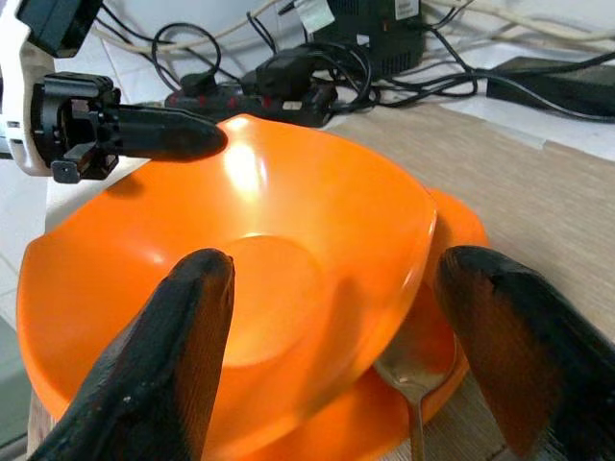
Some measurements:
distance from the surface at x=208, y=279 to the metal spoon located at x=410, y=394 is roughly 0.123 meters
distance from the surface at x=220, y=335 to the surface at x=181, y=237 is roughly 0.198 meters
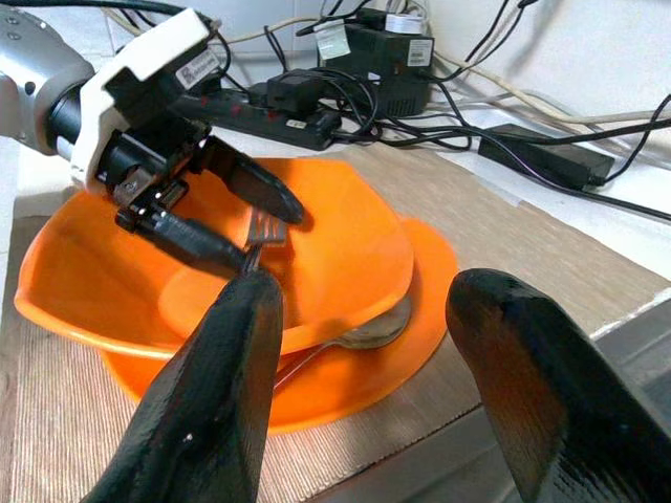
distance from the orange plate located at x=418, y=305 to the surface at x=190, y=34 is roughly 0.189 meters
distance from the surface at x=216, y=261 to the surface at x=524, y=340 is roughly 0.184 meters
